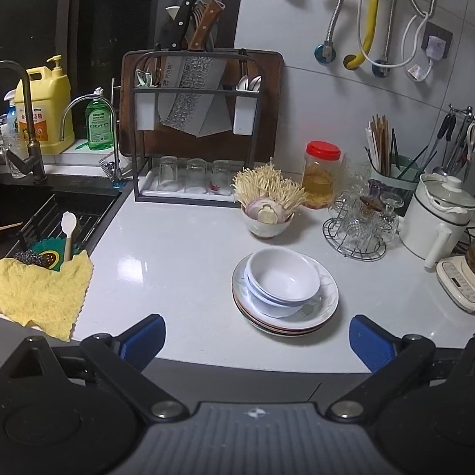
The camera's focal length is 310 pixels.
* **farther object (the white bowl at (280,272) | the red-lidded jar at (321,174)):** The red-lidded jar
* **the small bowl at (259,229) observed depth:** 0.639 m
